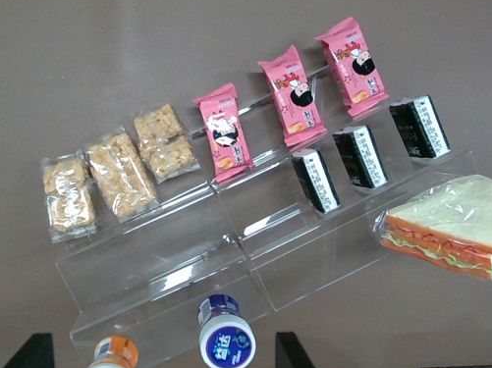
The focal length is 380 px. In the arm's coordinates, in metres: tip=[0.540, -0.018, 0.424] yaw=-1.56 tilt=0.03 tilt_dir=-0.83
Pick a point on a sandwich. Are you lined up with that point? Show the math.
Sandwich: pixel (448, 226)
Going straight down, the gripper lands at: (181, 210)
Error right in the image: about 0.268 m
Error up in the image: about 0.004 m
Image right, in the arm's axes = (cos(yaw), sin(yaw)) = (cos(-1.56), sin(-1.56)) = (0.011, -1.000)
Image up, in the arm's axes = (-sin(yaw), cos(yaw)) = (1.000, 0.011)
Move = error right * image right + error up * image up = 0.268 * (0.011, -1.000) + 0.004 * (1.000, 0.011) = (0.007, -0.268) m
Goal = tip + move = (0.540, -0.018) + (0.007, -0.268) = (0.547, -0.286) m
Length of the move = sqrt(0.007^2 + (-0.268)^2) = 0.268 m
Lined up (within 0.02 m)? 0.268 >= 0.02, so no
